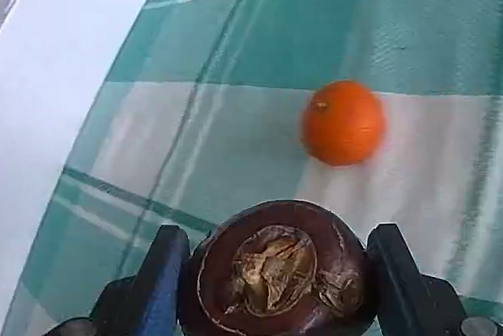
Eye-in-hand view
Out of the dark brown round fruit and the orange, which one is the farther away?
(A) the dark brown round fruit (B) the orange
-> B
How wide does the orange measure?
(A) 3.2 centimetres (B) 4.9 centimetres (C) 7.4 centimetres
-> A
